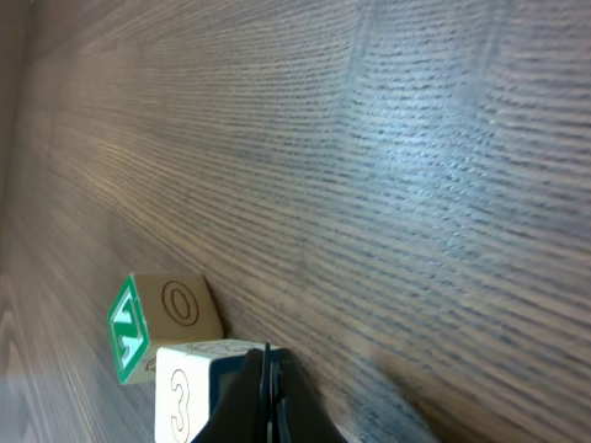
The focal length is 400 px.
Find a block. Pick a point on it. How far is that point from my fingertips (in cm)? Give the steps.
Where the fingertips would meet: pixel (269, 367), depth ≈ 9.5 cm
Block: pixel (164, 311), depth ≈ 13.7 cm
Forward = object depth - fingertip depth = 13.7 - 9.5 = 4.2 cm
Right of the fingertips ≈ -3.6 cm
Down from the fingertips ≈ -0.3 cm
Distance = √(forward² + right² + down²) = √(4.2² + (-3.6)² + (-0.3)²) = 5.5 cm
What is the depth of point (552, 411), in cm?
7.1
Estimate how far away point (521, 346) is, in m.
0.07
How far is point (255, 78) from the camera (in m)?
0.15
